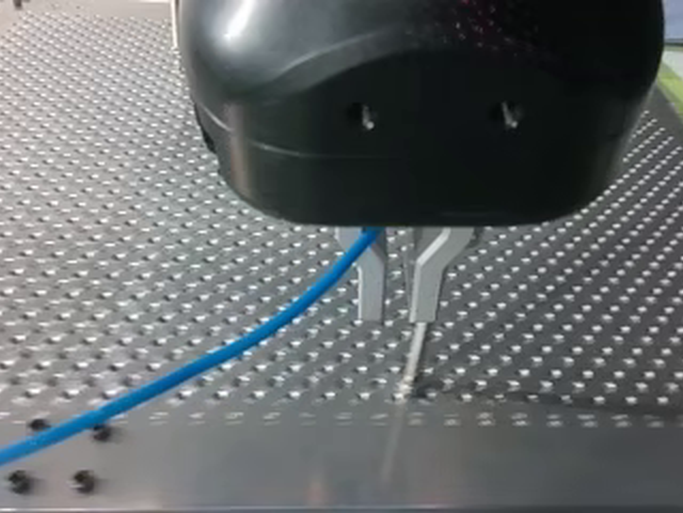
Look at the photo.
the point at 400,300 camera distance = 435 millimeters
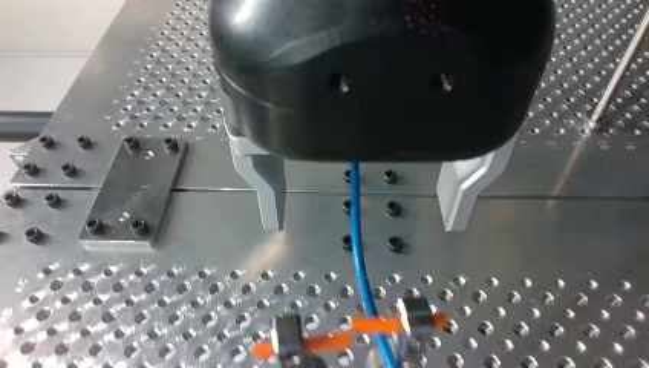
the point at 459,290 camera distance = 284 millimeters
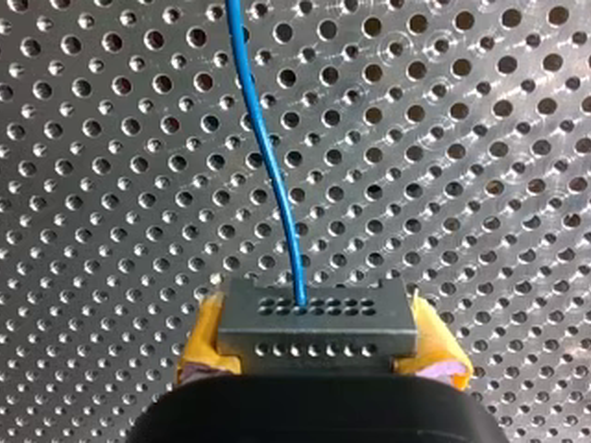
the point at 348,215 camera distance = 293 millimeters
